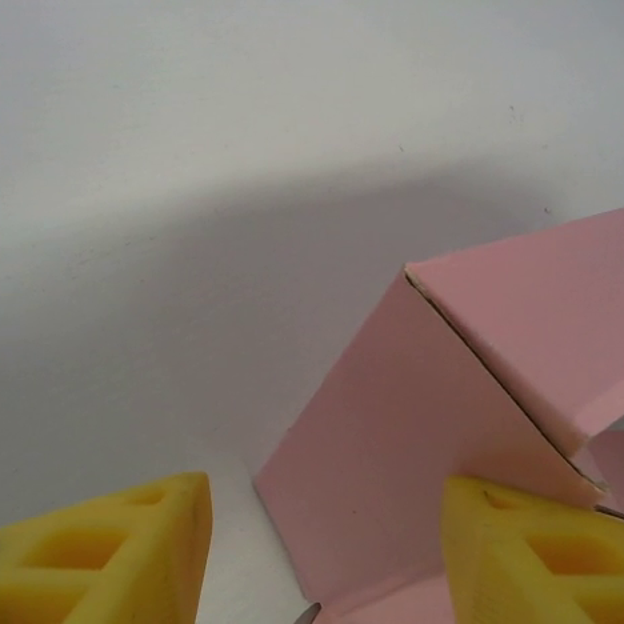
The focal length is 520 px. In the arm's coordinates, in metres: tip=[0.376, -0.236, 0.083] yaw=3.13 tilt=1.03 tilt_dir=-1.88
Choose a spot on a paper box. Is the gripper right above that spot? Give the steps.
Paper box: at (428, 439)
Spot straight below the gripper: (219, 531)
Offset right in the image ≈ 0.013 m
Offset up in the image ≈ 0.009 m
Image right, in the arm's axes = (cos(yaw), sin(yaw)) = (cos(3.13), sin(3.13)) = (-1.000, 0.012)
Image up, in the arm's axes = (-sin(yaw), cos(yaw)) = (-0.012, -1.000)
Move = offset right * image right + offset up * image up = 0.013 * (-1.000, 0.012) + 0.009 * (-0.012, -1.000) = (-0.013, -0.009) m
Target = tip + move = (0.376, -0.236) + (-0.013, -0.009) = (0.363, -0.245) m
Distance to move = sqrt((-0.013)^2 + (-0.009)^2) = 0.016 m
Lined up (within 0.02 m)? 0.016 < 0.02, so yes
